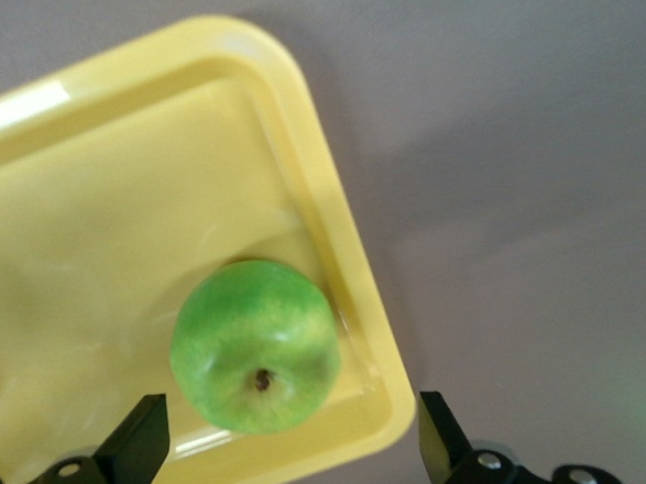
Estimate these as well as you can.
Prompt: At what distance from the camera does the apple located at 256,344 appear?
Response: Roughly 17.9 cm from the viewpoint.

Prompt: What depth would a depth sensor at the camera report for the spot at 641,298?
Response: I'd say 28.5 cm.

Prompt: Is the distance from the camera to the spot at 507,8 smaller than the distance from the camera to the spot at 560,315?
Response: Yes

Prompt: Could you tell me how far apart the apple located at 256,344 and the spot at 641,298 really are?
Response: The distance is about 26.5 cm.

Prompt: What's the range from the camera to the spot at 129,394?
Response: Roughly 26.4 cm.

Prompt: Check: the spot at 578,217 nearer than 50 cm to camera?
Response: Yes

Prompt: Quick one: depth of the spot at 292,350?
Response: About 18.2 cm.

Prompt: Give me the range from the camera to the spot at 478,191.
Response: The spot at 478,191 sits about 23.5 cm away.

